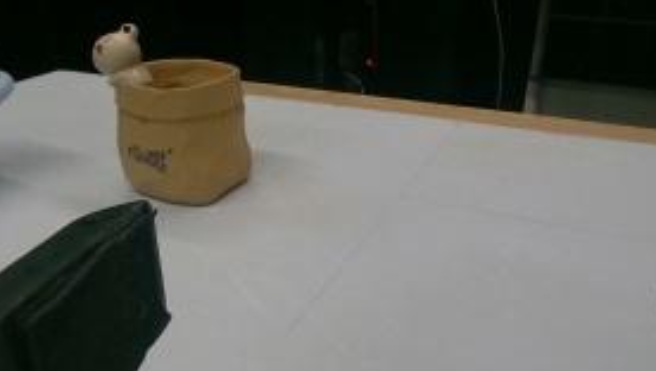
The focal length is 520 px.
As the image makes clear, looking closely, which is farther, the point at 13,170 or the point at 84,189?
the point at 13,170

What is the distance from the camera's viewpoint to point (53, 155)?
425 mm

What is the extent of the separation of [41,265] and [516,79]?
1756mm

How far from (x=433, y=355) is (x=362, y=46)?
6.479 feet

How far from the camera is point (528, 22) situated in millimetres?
1578

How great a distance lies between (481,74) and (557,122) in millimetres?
1297

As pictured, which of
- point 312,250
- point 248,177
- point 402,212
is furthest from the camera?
point 248,177

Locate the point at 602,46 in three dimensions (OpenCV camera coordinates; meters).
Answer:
(0.857, -0.435, 1.558)

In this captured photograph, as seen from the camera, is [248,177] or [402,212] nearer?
[402,212]

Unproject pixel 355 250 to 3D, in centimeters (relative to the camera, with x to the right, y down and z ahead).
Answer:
(1.5, 3.6, 28.0)

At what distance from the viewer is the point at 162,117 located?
0.309 m

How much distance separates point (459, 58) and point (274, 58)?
590 mm

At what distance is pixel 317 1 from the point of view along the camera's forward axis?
1701 mm

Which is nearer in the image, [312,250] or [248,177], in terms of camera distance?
[312,250]

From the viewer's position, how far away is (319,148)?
41.2cm

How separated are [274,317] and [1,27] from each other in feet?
4.500

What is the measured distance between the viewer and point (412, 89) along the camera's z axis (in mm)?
1822

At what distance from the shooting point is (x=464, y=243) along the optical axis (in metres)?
0.280

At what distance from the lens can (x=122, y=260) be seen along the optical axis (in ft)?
0.268

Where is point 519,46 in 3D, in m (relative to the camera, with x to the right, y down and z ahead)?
(0.612, -0.444, 1.619)

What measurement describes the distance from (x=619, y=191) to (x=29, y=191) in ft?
1.302

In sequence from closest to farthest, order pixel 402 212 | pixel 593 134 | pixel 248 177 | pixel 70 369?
pixel 70 369
pixel 402 212
pixel 248 177
pixel 593 134

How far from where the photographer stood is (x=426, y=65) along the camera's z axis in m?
1.732
